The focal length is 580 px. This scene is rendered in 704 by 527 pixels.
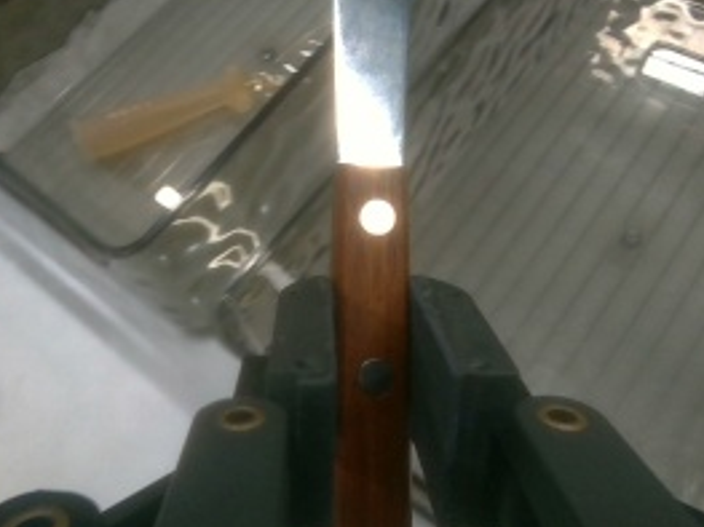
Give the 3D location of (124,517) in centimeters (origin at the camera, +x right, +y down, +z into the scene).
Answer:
(-2.4, 2.7, 6.0)

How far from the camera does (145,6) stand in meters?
0.303

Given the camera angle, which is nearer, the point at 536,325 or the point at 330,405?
the point at 330,405

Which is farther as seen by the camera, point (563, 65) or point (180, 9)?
point (180, 9)

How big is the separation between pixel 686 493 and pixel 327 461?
0.169 meters

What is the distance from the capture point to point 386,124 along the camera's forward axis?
89 mm

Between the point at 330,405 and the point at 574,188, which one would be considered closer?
the point at 330,405

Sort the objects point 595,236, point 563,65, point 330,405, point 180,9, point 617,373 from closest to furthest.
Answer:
point 330,405 → point 617,373 → point 595,236 → point 563,65 → point 180,9

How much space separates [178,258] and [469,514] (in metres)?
0.127

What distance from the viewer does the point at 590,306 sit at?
21.7 cm

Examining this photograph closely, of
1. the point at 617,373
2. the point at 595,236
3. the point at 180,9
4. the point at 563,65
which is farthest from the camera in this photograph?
the point at 180,9

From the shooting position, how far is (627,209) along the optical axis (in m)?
0.235

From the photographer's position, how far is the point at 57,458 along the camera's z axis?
0.207m

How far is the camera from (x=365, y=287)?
0.085 metres

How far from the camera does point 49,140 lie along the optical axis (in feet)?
0.894

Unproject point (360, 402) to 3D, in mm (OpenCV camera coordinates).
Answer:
(1, 20, 84)

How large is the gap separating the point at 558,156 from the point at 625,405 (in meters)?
0.104

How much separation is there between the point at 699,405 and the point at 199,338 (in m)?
0.179

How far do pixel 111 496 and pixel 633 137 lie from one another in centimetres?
24.9

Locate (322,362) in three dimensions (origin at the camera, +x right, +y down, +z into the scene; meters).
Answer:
(-0.004, 0.012, 0.071)

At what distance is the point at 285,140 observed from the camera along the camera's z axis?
0.188 m

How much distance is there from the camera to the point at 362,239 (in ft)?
0.280

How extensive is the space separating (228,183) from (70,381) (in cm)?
11.1
